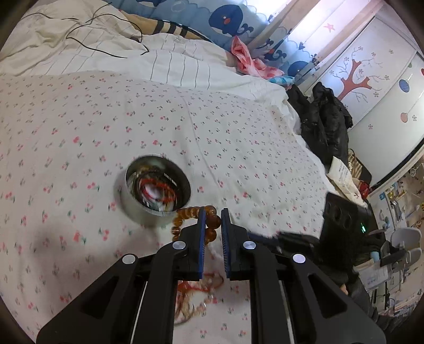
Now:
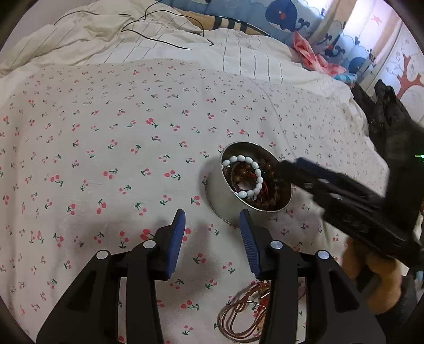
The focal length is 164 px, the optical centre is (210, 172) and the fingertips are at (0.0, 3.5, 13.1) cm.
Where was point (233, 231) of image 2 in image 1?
[144, 230]
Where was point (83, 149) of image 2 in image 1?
[27, 168]
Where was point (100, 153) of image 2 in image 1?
[39, 172]
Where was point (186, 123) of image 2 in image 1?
[106, 139]
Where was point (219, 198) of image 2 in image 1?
[129, 204]
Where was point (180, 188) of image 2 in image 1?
[99, 197]
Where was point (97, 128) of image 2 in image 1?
[36, 148]
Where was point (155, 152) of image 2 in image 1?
[80, 168]
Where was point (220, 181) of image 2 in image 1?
[125, 190]
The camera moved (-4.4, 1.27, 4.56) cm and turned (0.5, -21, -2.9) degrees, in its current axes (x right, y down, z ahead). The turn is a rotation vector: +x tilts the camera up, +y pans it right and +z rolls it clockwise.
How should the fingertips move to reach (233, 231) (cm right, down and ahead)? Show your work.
Match in image 1: (144, 230)
Lens distortion: too large to triangulate
Depth by eye ≈ 17.8 cm
Right of the camera ≈ 2.6 cm
Down from the camera ≈ 6.8 cm
From the fingertips = (right, down, depth) − fingertips = (2.6, 6.8, 17.8) − (0.0, 3.5, 13.1) = (2.6, 3.3, 4.7) cm
Between the fingers? no
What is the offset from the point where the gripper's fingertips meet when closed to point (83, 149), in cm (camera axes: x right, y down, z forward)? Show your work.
Match in image 1: (27, 168)
Lens distortion: too large to triangulate
Depth by eye ≈ 16.3 cm
Right of the camera ≈ -16.4 cm
Down from the camera ≈ -3.1 cm
From the fingertips = (right, down, depth) − fingertips = (-16.4, -3.1, 16.3) − (0.0, 3.5, 13.1) = (-16.4, -6.6, 3.2) cm
Between the fingers? no
